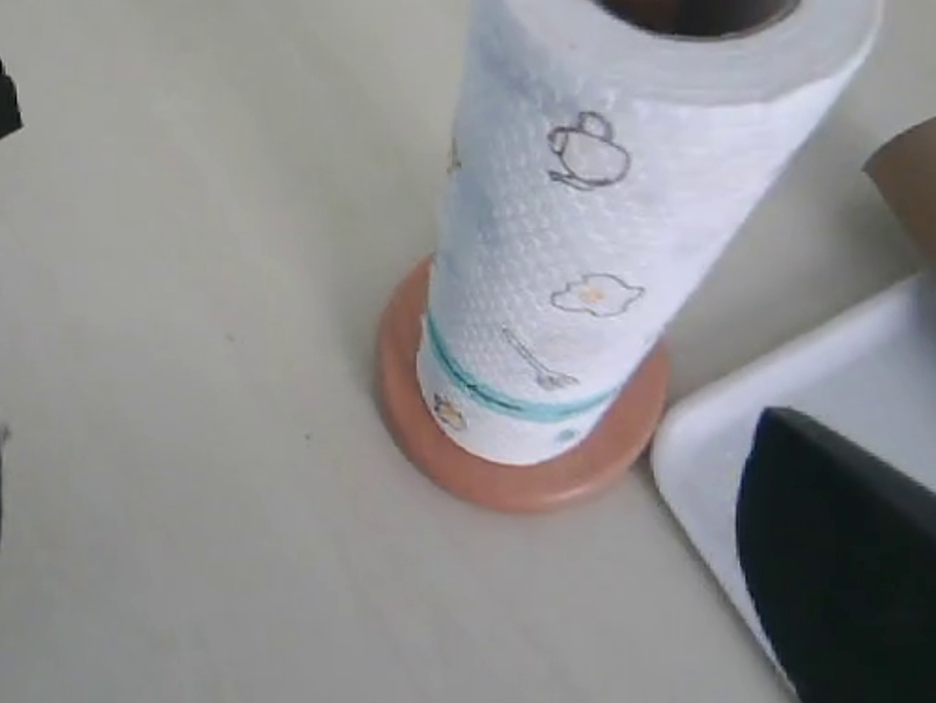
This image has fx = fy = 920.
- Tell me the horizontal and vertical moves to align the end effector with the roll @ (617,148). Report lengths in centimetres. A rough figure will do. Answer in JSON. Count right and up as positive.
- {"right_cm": 5, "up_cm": 2}
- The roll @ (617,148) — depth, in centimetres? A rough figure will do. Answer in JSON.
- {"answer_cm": 18}
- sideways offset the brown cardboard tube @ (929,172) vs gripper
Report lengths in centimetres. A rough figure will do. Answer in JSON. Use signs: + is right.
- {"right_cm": 24}
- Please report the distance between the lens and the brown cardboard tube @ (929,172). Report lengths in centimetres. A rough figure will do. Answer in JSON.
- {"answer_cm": 40}
